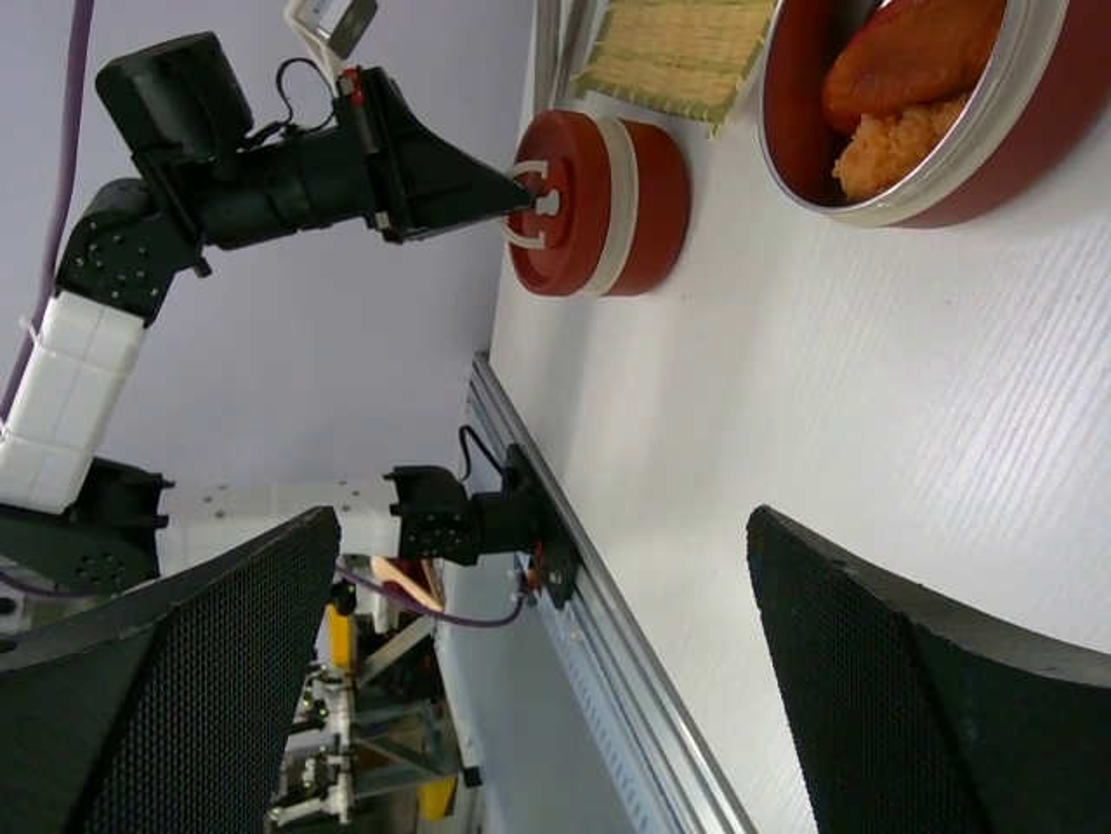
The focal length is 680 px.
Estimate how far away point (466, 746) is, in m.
1.061
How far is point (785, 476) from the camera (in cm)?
35.3
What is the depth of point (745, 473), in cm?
38.4
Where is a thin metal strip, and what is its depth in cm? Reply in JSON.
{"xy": [703, 803], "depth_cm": 43.2}
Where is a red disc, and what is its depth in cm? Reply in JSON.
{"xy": [565, 139], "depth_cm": 41.0}
